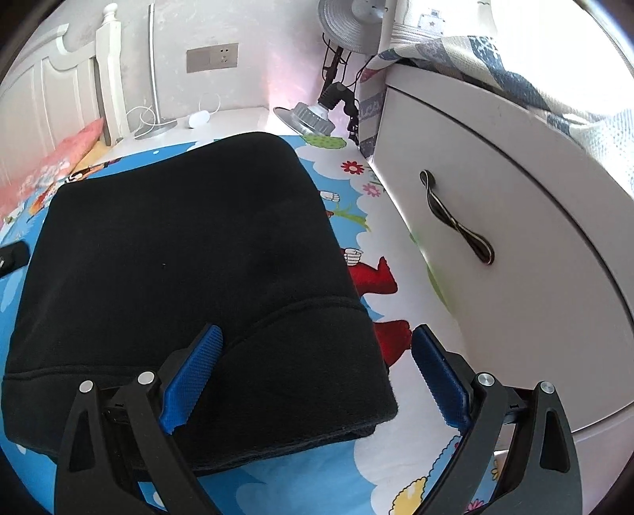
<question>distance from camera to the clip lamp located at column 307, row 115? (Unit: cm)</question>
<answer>Approx. 47.3cm</answer>
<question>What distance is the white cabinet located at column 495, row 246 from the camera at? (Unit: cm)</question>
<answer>Approx. 14.8cm</answer>
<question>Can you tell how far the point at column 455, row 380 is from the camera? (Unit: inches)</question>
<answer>Approx. 2.6in</answer>
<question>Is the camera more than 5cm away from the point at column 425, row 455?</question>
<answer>Yes</answer>
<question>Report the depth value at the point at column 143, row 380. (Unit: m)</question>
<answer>Approx. 0.059m</answer>
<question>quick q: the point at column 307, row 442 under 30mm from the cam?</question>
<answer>No</answer>
